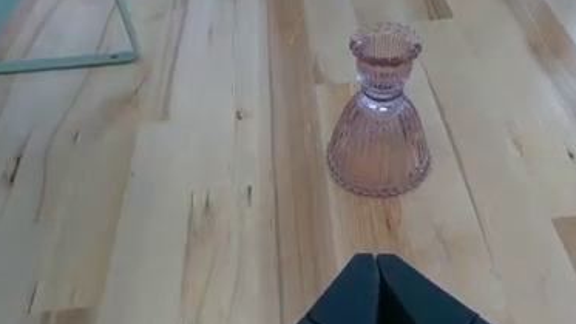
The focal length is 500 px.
What depth would a depth sensor at the camera report for point 428,255, in cm? Answer in JSON.
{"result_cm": 28.6}

What depth would a depth sensor at the camera report for point 388,233, in cm? Answer in JSON.
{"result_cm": 30.0}

Please tell me the depth of point 499,216 as seen from the camera. Measure in cm. Answer in JSON.
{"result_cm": 30.0}

Point 150,135 — depth, in cm? Answer in JSON.
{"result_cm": 38.1}

How far is point 278,195 from me, looking through this camera, in cm? Answer in JSON.
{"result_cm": 32.9}

